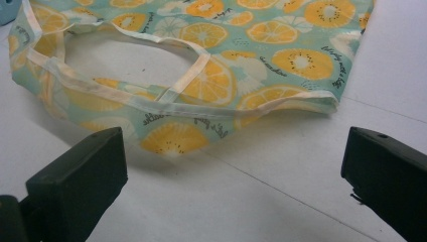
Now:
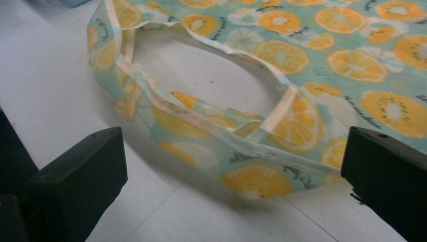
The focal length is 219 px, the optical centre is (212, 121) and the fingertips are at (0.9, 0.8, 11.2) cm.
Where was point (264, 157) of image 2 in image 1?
[174, 114]
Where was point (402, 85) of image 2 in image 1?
[310, 41]
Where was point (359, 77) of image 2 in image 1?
[274, 41]
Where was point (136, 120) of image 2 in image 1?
[55, 107]
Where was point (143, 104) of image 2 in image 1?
[57, 89]
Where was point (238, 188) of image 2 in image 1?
[158, 149]
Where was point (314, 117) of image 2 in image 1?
[228, 77]
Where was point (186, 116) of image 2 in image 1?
[98, 91]
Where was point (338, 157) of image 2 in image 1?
[252, 108]
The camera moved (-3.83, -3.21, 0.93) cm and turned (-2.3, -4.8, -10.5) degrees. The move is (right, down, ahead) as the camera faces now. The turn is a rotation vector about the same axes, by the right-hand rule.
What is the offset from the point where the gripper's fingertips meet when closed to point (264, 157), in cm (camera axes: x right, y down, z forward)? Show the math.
Same point in image 1: (174, 114)
Lens distortion: small
Without the rotation = (174, 114) rotated by (2.3, 4.8, 10.5) degrees = (195, 100)
Disparity in x = 195 − 264 = -69 px
Pixels from centre = 195 − 212 = -17 px
Depth = (focal length × move right − pixels from centre × move ahead) / disparity = (219 × (-3.83) − (-17) × 0.93) / (-69) = (-838.77 − (-15.81)) / (-69) = -822.96 / (-69) = 11.9 cm
Right of the camera = (x − centre x) × depth / focal length = (264 − 212) × 11.9 / 219 = 2.8 cm
Down from the camera = (y − centre y) × depth / focal length = (157 − 121) × 11.9 / 219 = 2.0 cm
From the fingertips = (right, down, depth) − fingertips = (2.8, 2.0, 11.9) − (0.9, 0.8, 11.2) = (1.9, 1.2, 0.7) cm
Between the fingers? maybe
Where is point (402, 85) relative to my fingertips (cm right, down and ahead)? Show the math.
Same point in image 1: (310, 41)
Lens distortion: small
Without the rotation = (310, 41) rotated by (2.3, 4.8, 10.5) degrees = (349, 49)
Disparity in x = 349 − 402 = -53 px
Pixels from centre = 349 − 212 = 137 px
Depth = (focal length × move right − pixels from centre × move ahead) / disparity = (219 × (-3.83) − 137 × 0.93) / (-53) = (-838.77 − 127.41) / (-53) = -966.18 / (-53) = 18.2 cm
Right of the camera = (x − centre x) × depth / focal length = (402 − 212) × 18.2 / 219 = 15.8 cm
Down from the camera = (y − centre y) × depth / focal length = (85 − 121) × 18.2 / 219 = -3.0 cm
From the fingertips = (right, down, depth) − fingertips = (15.8, -3.0, 18.2) − (0.9, 0.8, 11.2) = (14.9, -3.8, 7.0) cm
Between the fingers? no
